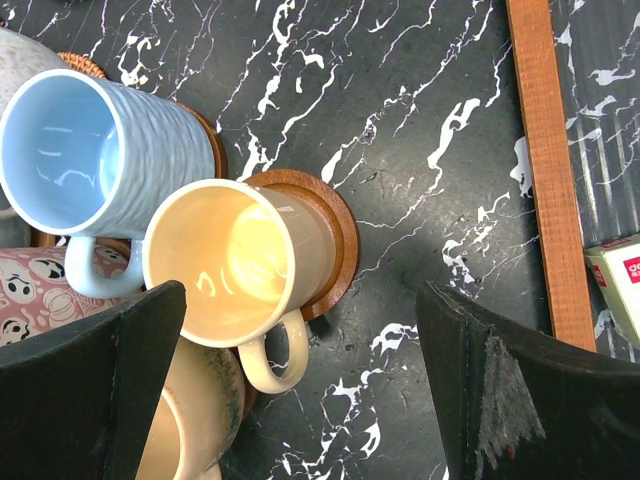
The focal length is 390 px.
distance from the surface at (x=229, y=440) to the surface at (x=422, y=152): 22.4cm
the surface at (x=203, y=89) ↔ the surface at (x=52, y=401) distance: 27.3cm
estimated depth of the surface at (x=284, y=398): 29.4cm
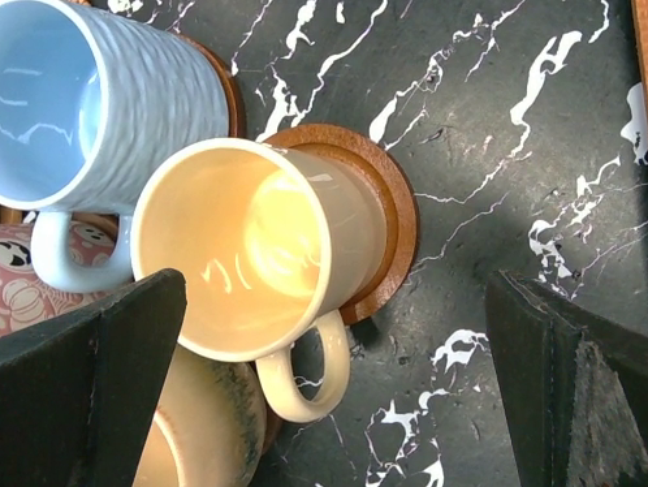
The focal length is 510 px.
distance from the surface at (x=532, y=168) to the surface at (x=70, y=391): 22.3cm
the surface at (x=329, y=119) ↔ the surface at (x=238, y=360) distance: 14.6cm
estimated depth of the surface at (x=70, y=391): 9.2cm
